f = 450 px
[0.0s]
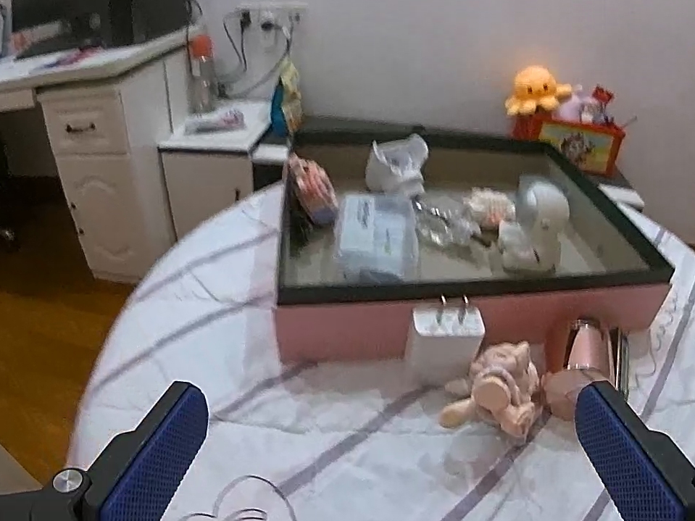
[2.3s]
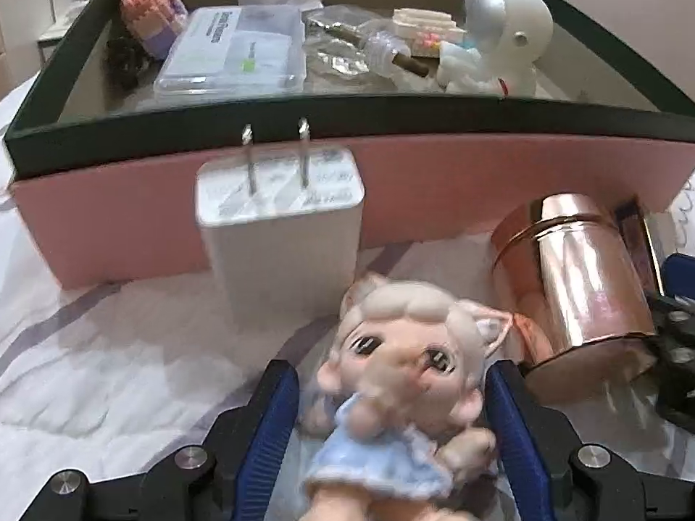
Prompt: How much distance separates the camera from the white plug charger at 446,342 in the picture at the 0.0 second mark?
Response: I'd estimate 9.4 inches.

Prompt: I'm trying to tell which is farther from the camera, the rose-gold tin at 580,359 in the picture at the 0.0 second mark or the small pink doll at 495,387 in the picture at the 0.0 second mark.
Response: The farther one is the rose-gold tin.

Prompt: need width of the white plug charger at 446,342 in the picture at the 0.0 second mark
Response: It measures about 1.6 inches.

